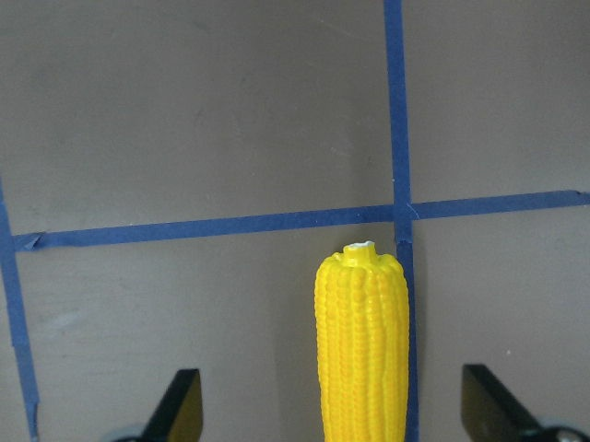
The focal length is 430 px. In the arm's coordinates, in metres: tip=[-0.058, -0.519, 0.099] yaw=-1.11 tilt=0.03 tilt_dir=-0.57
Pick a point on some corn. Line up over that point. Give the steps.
Corn: pixel (361, 287)
Where the gripper would land: (317, 319)
Offset right in the picture: about 0.022 m
Offset up in the picture: about 0.019 m
Picture right, in the arm's axes = (cos(yaw), sin(yaw)) = (cos(-1.11), sin(-1.11)) = (0.445, -0.896)
Picture up, in the arm's axes = (-sin(yaw), cos(yaw)) = (0.896, 0.445)
Move = offset right * picture right + offset up * picture up = 0.022 * (0.445, -0.896) + 0.019 * (0.896, 0.445) = (0.027, -0.011) m
Goal = tip + move = (-0.058, -0.519) + (0.027, -0.011) = (-0.031, -0.530) m
Length of the move = sqrt(0.027^2 + (-0.011)^2) = 0.029 m
Lined up before moving (within 0.02 m)? 0.029 >= 0.02, so no
